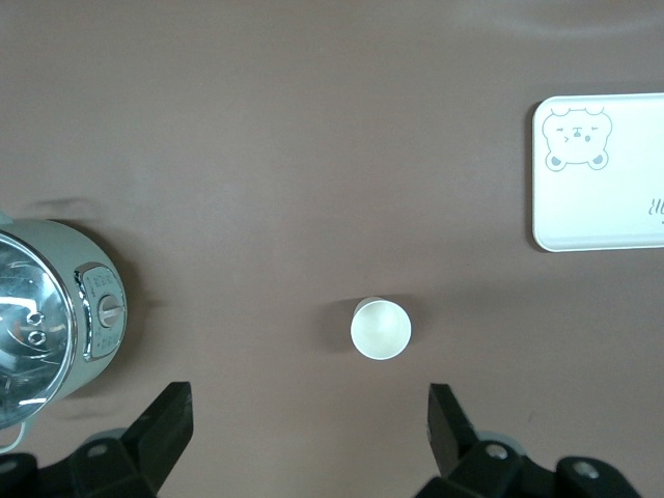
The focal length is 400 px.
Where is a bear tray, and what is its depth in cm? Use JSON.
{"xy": [591, 197], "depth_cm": 58.6}
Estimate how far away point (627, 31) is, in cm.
57.2
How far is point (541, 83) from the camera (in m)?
0.574
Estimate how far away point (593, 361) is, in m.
0.608
